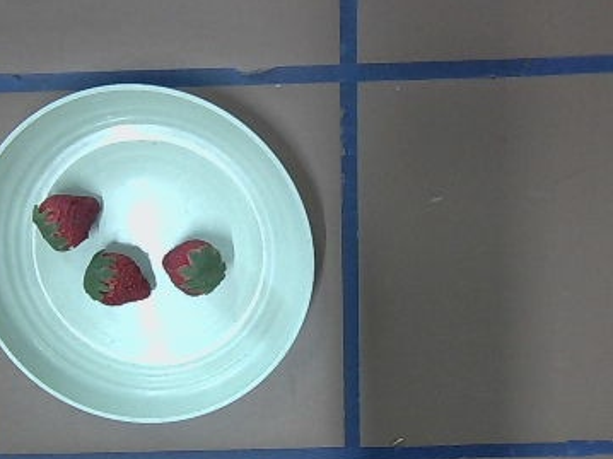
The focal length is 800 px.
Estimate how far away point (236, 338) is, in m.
0.483
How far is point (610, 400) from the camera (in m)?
0.501
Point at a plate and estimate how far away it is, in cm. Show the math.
Location: (176, 171)
Opposite edges: (140, 86), (140, 420)
Span in the image = 420 - 86 = 334 px
True span ≈ 19.4 cm
Depth = focal length * true span / span in the image = 800 * 19.4 / 334 = 46.5 cm
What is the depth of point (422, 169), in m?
0.464
